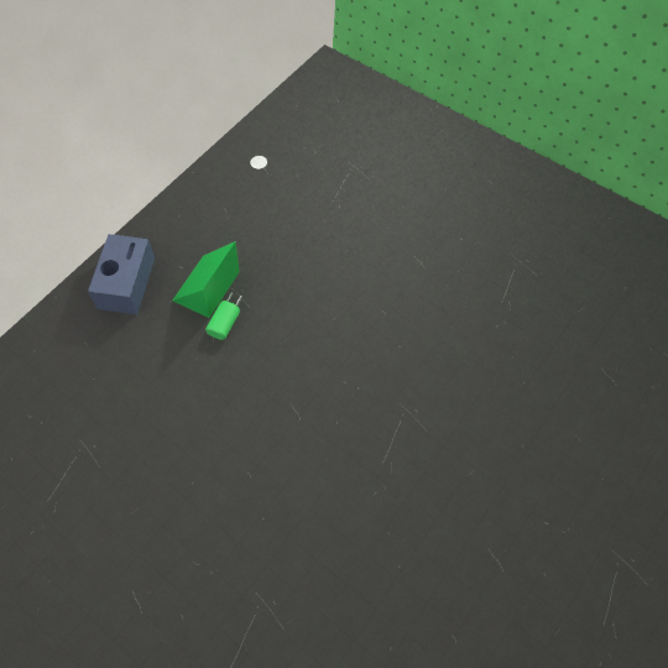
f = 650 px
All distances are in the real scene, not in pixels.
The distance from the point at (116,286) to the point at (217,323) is 13 cm.
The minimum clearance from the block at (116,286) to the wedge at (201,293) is 4 cm.
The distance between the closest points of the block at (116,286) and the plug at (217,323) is 10 cm.
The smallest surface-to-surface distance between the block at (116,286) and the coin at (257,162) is 20 cm.
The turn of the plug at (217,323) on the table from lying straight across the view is 68°.
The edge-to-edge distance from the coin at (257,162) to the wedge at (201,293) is 17 cm.
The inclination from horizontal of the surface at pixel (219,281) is 90°.
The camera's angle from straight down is 28°.
